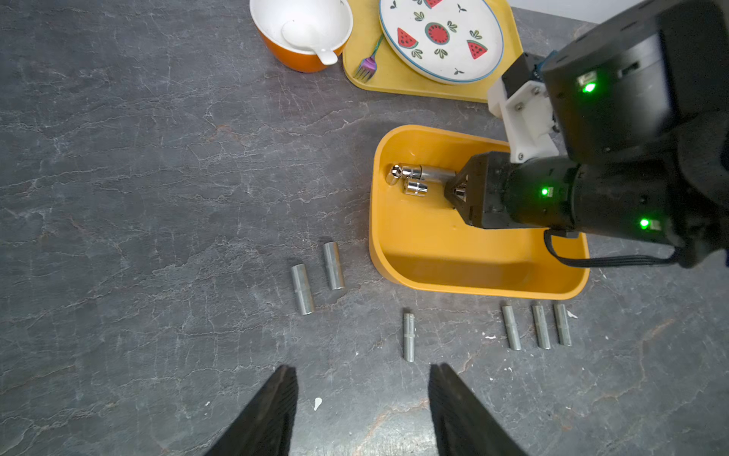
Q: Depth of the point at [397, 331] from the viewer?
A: 0.280 m
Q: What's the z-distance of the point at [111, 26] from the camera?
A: 0.304 m
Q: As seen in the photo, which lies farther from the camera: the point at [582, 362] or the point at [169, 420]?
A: The point at [582, 362]
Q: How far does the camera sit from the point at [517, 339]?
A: 0.298 m
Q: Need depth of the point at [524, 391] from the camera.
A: 0.292 m
